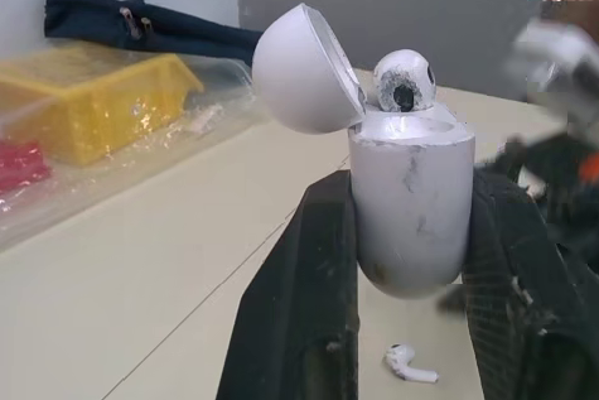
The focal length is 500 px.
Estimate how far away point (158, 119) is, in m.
0.50
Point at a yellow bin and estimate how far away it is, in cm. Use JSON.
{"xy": [83, 99], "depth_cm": 44.9}
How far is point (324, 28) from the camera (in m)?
0.09
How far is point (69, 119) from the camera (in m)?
0.44
